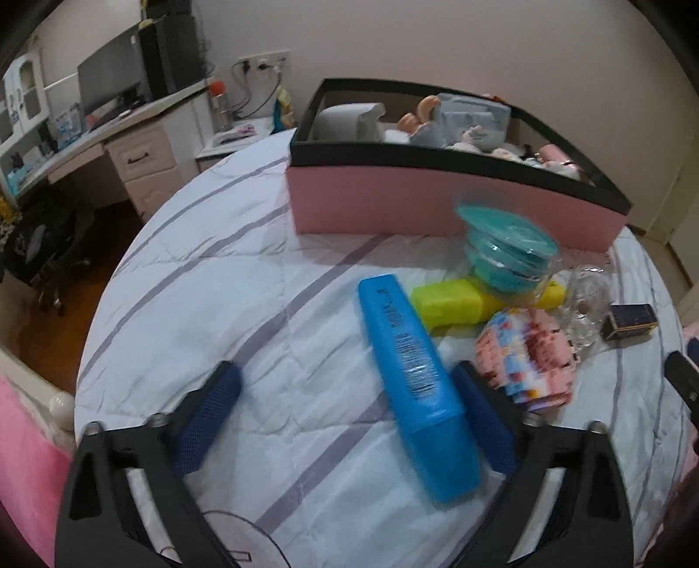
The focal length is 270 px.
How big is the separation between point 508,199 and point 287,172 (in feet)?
0.422

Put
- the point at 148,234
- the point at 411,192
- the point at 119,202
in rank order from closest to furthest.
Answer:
the point at 411,192
the point at 148,234
the point at 119,202

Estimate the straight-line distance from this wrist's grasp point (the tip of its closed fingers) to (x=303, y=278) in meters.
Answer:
0.045

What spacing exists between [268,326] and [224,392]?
4.0cm

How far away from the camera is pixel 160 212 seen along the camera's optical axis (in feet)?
0.601

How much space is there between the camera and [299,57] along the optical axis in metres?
0.868

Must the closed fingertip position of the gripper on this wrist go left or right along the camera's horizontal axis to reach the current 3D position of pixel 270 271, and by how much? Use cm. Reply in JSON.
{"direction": "left", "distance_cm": 3.9}

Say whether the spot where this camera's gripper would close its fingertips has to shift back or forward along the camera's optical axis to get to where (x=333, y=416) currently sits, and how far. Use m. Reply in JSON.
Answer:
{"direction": "back", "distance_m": 0.034}

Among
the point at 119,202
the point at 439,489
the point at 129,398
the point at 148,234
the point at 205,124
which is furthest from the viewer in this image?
the point at 119,202

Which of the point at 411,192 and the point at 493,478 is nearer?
the point at 493,478

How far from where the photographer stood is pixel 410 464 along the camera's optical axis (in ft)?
0.274

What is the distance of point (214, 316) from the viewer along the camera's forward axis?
123mm

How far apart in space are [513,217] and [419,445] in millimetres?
118

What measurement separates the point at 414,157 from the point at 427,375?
0.103 meters

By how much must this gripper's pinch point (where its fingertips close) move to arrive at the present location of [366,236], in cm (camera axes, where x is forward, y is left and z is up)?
(2.9, -1.5, 6.5)

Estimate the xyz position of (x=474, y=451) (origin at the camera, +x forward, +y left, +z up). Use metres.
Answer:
(0.077, -0.048, -0.060)

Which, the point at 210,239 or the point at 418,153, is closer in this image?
the point at 418,153

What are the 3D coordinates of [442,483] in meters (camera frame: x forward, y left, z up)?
(0.071, -0.035, -0.068)

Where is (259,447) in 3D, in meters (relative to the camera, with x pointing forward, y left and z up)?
(0.087, 0.032, -0.062)

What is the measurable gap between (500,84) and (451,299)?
148.1 cm

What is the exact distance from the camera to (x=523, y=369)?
84mm

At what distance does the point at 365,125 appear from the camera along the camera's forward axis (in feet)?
0.572

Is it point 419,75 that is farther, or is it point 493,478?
point 419,75

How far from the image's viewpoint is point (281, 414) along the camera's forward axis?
9.6 centimetres

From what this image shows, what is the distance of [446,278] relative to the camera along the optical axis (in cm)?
13.8

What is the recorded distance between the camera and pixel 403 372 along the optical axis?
96 millimetres

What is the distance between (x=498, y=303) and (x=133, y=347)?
0.186 m
